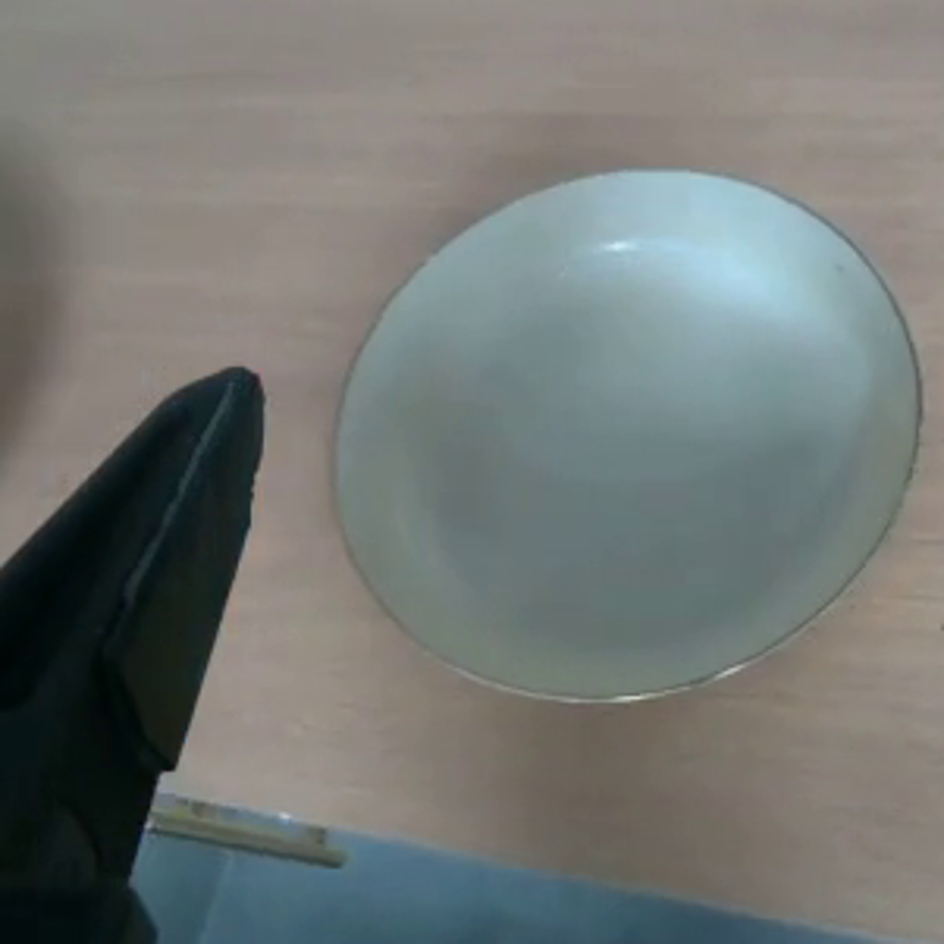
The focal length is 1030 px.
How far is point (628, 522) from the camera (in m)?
0.265
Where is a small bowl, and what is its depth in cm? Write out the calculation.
Location: (635, 409)
Edges: (418, 641), (833, 226)
Apparent span = √((833 − 418)² + (641 − 226)²) = 587 px
True span ≈ 15.0 cm
Depth = focal length × true span ÷ apparent span = 1030 × 15.0 ÷ 587 = 26.3 cm
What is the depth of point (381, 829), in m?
0.238
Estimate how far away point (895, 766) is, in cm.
22.2
